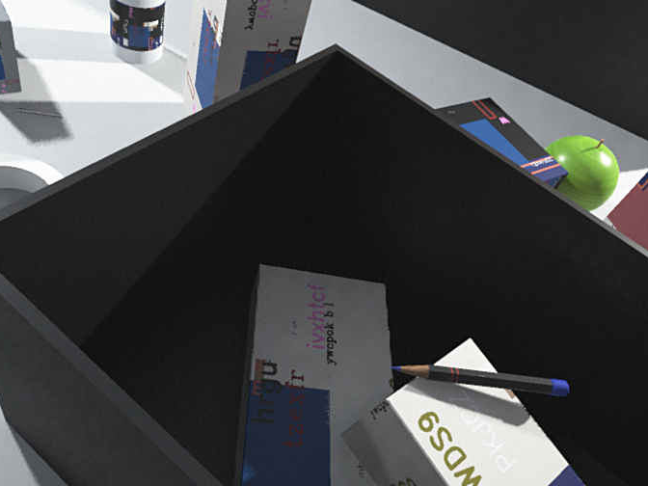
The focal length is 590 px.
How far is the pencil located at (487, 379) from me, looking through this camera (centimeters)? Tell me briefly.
The estimated depth of the pencil located at (487, 379) from the camera is 29.9 centimeters.
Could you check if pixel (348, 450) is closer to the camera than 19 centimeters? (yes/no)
No
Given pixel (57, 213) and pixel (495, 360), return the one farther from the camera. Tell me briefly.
Out of pixel (57, 213) and pixel (495, 360), the one further from the camera is pixel (495, 360).
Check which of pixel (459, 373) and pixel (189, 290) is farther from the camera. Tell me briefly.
Of pixel (459, 373) and pixel (189, 290), the more distant from the viewpoint is pixel (189, 290).
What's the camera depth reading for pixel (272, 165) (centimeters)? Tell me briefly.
The camera is separated from pixel (272, 165) by 41.5 centimeters.
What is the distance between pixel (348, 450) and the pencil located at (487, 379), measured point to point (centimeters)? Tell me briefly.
distance from pixel (348, 450) to the pencil located at (487, 379) is roughly 9.9 centimeters
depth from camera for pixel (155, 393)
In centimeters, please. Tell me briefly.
Measured from the camera, pixel (155, 393) is 37.9 centimeters away.
